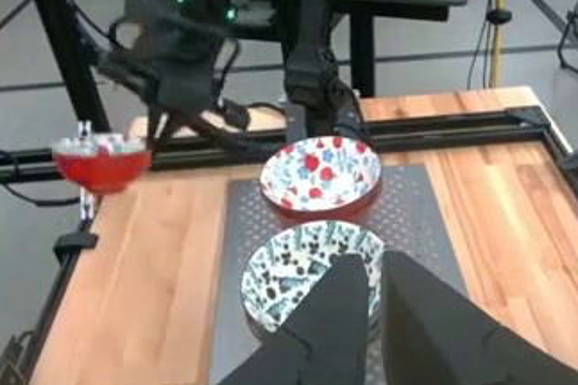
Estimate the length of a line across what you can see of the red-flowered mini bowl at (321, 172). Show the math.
True size ~ 12.0 cm
Opposite edges: (260, 178), (380, 178)
Size in the image = 380 - 260 = 120 px
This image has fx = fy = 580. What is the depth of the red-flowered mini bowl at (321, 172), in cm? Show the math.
Depth = focal length * true size / size in the image = 580 * 12.0 / 120 = 58.0 cm
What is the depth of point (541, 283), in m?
0.721
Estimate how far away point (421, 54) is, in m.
3.045
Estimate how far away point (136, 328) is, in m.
0.711
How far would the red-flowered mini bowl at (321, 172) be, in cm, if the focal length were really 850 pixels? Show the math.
Depth = focal length * true size / size in the image = 850 * 12.0 / 120 = 85.0 cm
